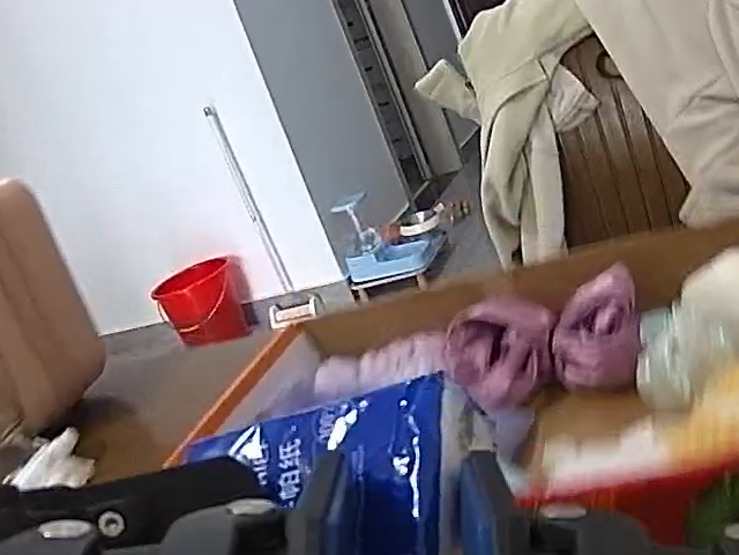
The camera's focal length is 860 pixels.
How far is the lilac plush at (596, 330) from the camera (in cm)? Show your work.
Real span ≈ 6.1 cm
Edges: (596, 276), (596, 389)
Span in the image = 389 - 276 = 113 px
Depth = focal length × real span / span in the image = 860 × 6.1 / 113 = 46.4 cm
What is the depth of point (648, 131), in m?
1.068
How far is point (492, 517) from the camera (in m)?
0.108
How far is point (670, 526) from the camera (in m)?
0.286
